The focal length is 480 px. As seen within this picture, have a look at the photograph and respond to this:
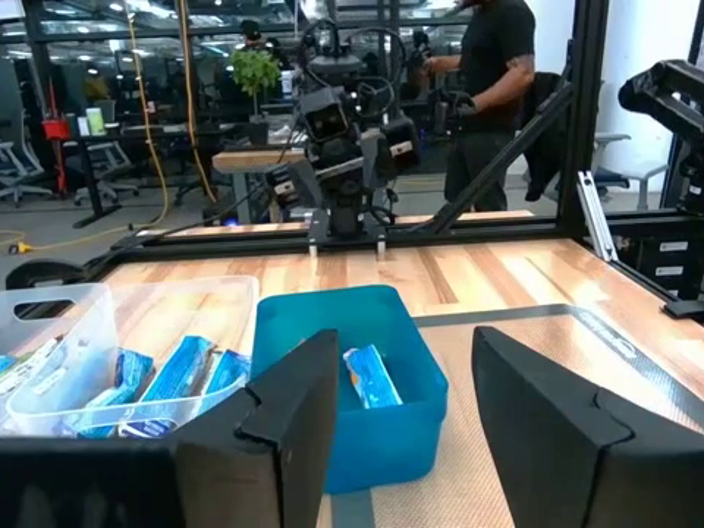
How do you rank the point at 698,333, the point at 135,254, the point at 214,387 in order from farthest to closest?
the point at 135,254 > the point at 698,333 > the point at 214,387

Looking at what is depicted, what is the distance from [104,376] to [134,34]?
409.5cm

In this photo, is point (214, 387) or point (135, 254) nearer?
point (214, 387)

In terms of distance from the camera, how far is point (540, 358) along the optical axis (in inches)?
3.39

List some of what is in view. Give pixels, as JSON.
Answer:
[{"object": "person", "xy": [493, 59]}]

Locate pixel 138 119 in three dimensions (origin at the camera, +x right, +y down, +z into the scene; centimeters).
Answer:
(-177.0, -119.8, 398.5)

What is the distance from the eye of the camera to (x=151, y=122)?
3931 millimetres

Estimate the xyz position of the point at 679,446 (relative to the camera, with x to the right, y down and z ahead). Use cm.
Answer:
(3.9, 2.2, 5.5)

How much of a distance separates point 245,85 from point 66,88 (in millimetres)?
2513

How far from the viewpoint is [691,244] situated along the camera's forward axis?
77.3cm

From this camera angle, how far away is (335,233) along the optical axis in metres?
0.772

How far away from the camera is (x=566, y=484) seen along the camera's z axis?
2.55 inches

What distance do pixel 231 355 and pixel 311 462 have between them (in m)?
0.378

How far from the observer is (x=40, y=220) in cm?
396.6

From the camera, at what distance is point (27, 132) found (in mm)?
4110

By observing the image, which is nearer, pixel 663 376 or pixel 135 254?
pixel 663 376

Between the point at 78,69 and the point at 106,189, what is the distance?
98.5 centimetres

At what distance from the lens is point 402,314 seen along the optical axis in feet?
1.380
